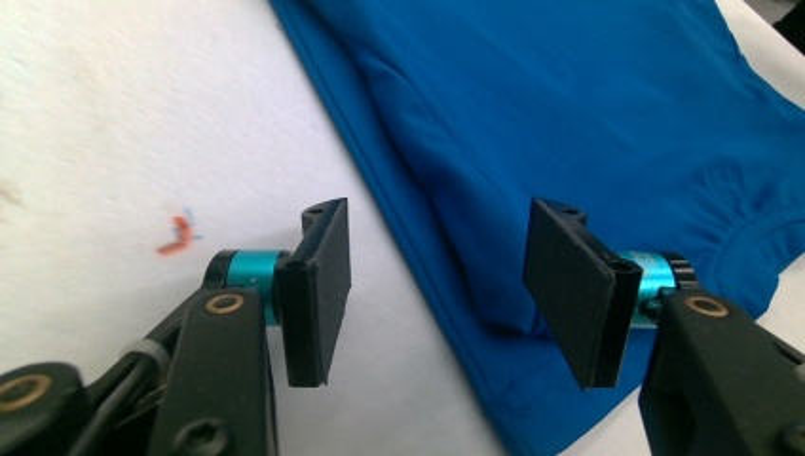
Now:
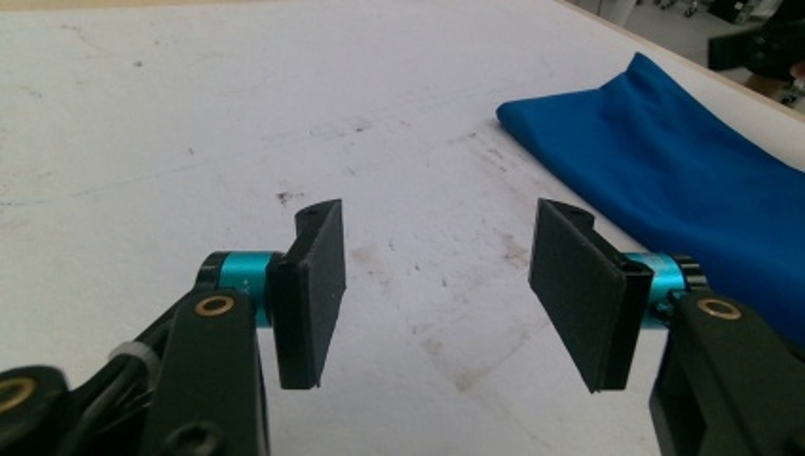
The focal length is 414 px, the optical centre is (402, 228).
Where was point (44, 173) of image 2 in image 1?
out of view
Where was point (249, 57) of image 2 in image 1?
out of view
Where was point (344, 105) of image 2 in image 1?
out of view
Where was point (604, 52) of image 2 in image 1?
out of view
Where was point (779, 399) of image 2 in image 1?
on the gripper
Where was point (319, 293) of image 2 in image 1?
on the gripper
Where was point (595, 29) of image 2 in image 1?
out of view
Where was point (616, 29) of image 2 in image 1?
out of view
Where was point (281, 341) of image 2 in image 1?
on the gripper
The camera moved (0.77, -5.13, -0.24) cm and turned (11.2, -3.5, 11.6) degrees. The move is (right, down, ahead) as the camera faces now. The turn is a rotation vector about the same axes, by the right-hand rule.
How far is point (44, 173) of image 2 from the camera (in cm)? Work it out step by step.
Same point in image 1: out of view, so can't triangulate
Estimated depth ≈ 18.6 cm
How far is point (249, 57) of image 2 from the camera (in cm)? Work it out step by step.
Same point in image 1: out of view, so can't triangulate
Estimated depth ≈ 29.5 cm
